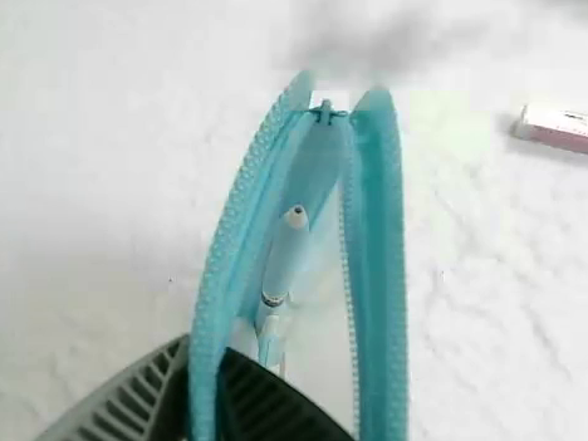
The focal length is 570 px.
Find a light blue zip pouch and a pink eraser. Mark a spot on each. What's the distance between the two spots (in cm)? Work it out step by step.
Light blue zip pouch: pixel (329, 244), depth ≈ 33.7 cm
Pink eraser: pixel (571, 128), depth ≈ 34.4 cm
Offset across the image ≈ 16.2 cm
Depth offset = 34.4 − 33.7 = 0.7 cm
Straight-line distance = √(offset across the image² + depth offset²) = √(16.2² + 0.7²) = 16.2 cm
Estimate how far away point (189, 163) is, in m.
0.37
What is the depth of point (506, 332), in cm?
30.9
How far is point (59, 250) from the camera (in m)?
0.35
